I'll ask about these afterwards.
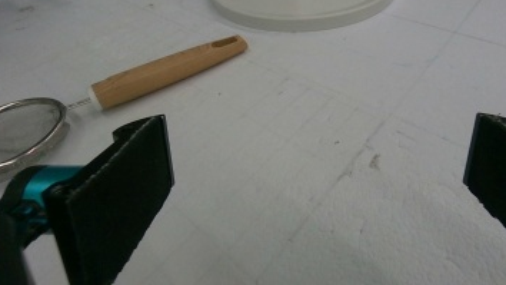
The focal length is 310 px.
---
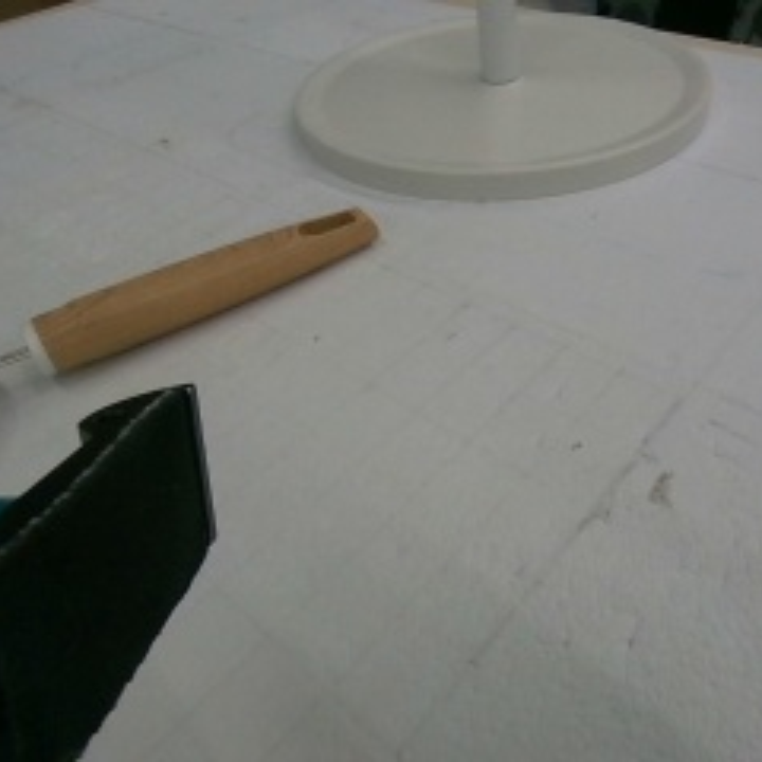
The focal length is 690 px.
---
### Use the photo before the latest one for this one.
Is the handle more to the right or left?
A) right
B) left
B

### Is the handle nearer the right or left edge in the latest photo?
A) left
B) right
A

